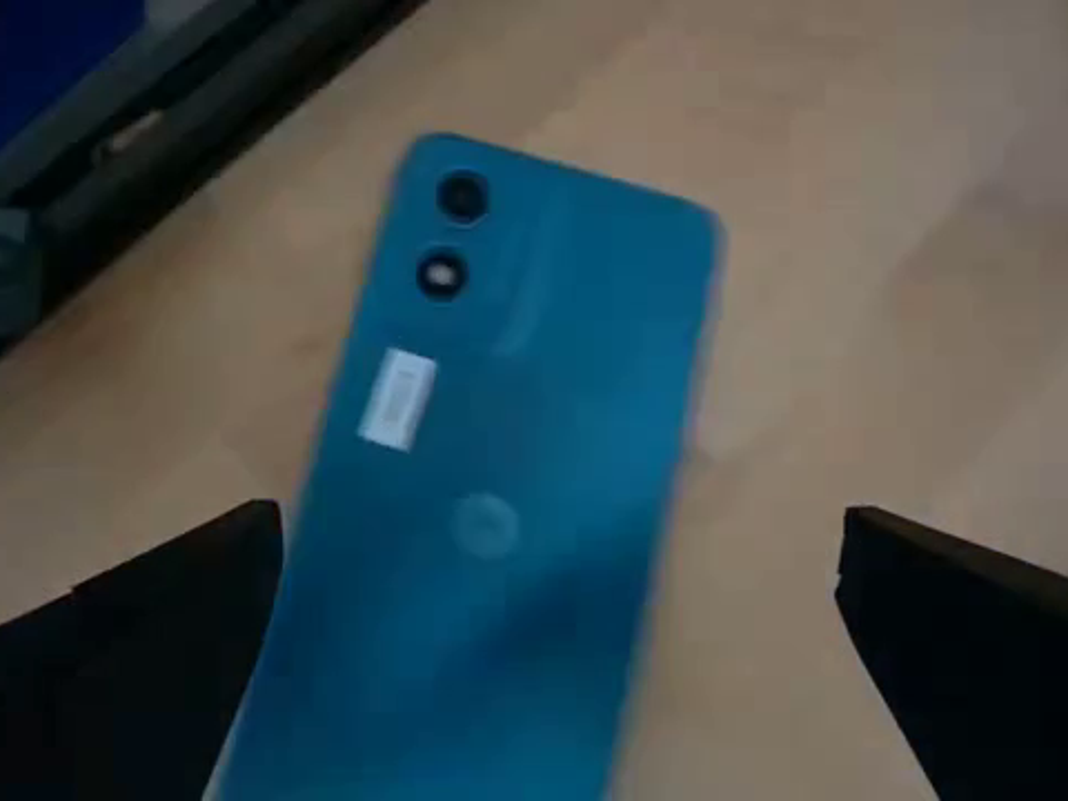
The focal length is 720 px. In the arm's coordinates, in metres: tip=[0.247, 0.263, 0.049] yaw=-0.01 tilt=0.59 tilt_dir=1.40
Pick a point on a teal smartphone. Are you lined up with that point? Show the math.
Teal smartphone: at (503, 466)
Where the gripper would land: (503, 545)
Error right in the picture ≈ 0.000 m
Error up in the picture ≈ 0.016 m
Picture right, in the arm's axes = (cos(yaw), sin(yaw)) = (cos(-0.01), sin(-0.01)) = (1.000, -0.010)
Picture up, in the arm's axes = (-sin(yaw), cos(yaw)) = (0.010, 1.000)
Move = error right × picture right + error up × picture up = 0.000 × (1.000, -0.010) + 0.016 × (0.010, 1.000) = (0.000, 0.016) m
New position = tip + move = (0.247, 0.263) + (0.000, 0.016) = (0.247, 0.279) m
Length of the move = √(0.000² + 0.016²) = 0.016 m
Lined up (within 0.02 m)? 0.016 < 0.02, so yes
